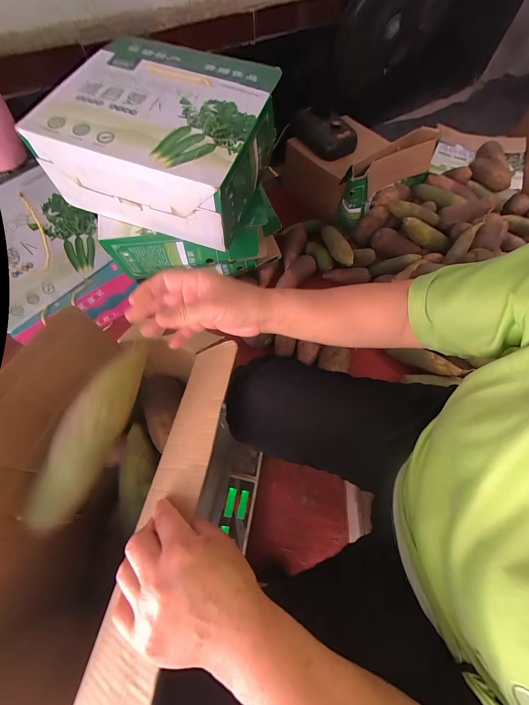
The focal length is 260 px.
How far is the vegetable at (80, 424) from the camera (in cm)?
26.8
